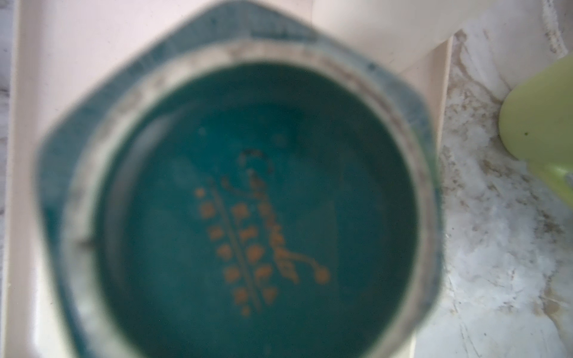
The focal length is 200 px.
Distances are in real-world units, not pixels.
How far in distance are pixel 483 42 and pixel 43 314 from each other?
1.185 feet

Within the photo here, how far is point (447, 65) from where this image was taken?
145mm

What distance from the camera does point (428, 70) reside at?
0.480 feet

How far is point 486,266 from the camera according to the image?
156mm

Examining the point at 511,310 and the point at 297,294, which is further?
the point at 511,310

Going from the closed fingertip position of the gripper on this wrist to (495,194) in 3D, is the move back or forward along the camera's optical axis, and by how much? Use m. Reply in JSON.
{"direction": "forward", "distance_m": 0.058}

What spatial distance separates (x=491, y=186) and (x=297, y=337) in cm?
18.1

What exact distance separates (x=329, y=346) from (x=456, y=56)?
195 mm

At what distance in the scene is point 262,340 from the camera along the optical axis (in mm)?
62

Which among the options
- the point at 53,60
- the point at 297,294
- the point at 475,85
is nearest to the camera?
the point at 297,294

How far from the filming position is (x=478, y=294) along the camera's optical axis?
156mm

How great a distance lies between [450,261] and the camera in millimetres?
154

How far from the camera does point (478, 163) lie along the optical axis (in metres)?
0.152

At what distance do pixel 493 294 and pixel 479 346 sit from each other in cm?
4.0

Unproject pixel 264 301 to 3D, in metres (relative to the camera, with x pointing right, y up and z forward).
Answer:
(-0.006, -0.043, 0.074)

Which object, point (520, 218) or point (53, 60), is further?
point (520, 218)

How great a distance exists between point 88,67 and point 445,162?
25.6 centimetres

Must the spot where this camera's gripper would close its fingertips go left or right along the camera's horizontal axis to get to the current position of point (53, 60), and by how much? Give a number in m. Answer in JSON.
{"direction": "left", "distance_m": 0.148}

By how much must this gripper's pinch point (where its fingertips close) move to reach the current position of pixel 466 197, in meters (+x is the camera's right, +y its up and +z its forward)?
(0.140, 0.037, 0.057)

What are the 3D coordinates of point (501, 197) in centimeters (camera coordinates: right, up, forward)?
(16.9, -1.4, 15.4)

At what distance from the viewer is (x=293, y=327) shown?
2.90 inches

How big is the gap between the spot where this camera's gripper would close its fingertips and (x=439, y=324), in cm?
14.7

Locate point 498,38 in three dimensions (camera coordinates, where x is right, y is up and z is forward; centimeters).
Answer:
(16.0, 9.6, 14.9)

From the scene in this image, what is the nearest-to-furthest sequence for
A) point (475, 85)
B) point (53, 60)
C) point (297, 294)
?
point (297, 294), point (53, 60), point (475, 85)

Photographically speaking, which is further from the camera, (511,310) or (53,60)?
(511,310)

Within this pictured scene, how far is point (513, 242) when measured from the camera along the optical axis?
0.511 feet
